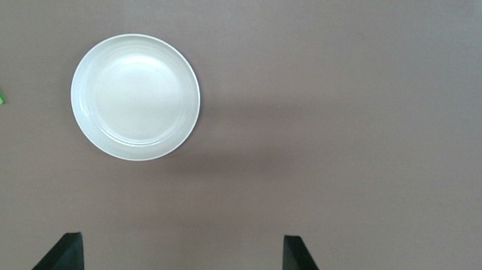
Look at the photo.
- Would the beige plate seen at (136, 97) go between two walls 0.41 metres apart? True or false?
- true
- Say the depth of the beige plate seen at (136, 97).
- That's 54.2 centimetres.
